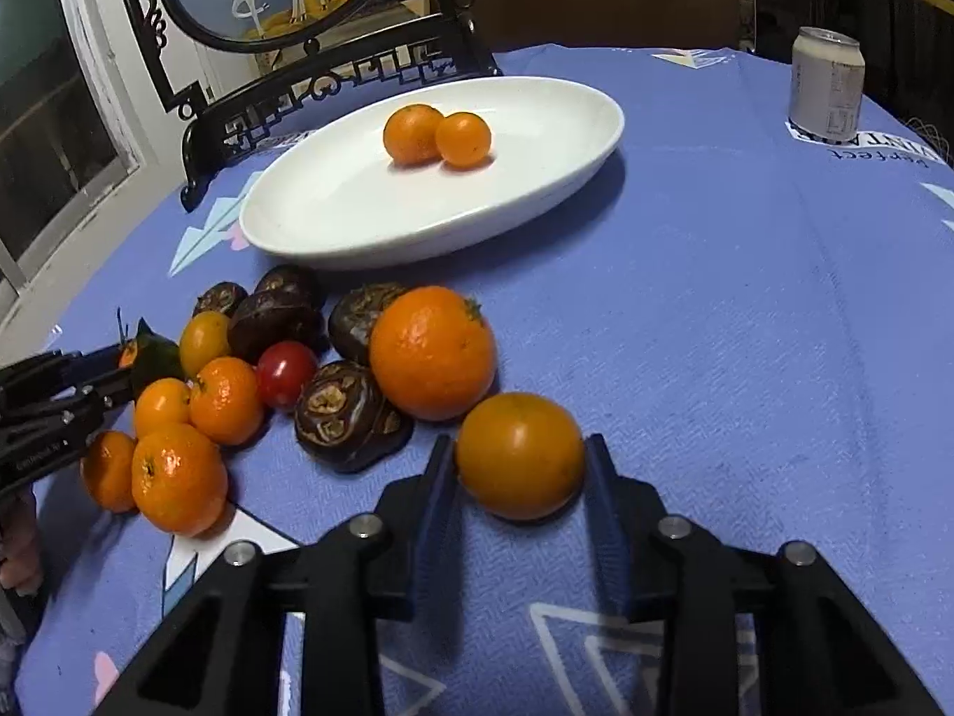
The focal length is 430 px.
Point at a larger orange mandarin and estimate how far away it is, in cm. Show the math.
Pixel: (434, 341)
Edge pixels: (378, 382), (488, 325)
Apparent span = sqrt((488 - 378)^2 + (382 - 325)^2) = 124 px
True span: about 4.1 cm
Depth = focal length * true span / apparent span = 430 * 4.1 / 124 = 14.2 cm
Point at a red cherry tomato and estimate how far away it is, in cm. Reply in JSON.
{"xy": [286, 366], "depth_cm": 15.1}
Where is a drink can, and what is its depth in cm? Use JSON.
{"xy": [826, 69], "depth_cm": 21.3}
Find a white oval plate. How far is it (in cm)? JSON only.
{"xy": [333, 205], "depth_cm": 26.5}
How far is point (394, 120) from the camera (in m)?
0.257
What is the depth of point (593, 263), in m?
0.193
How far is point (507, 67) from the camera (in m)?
0.454
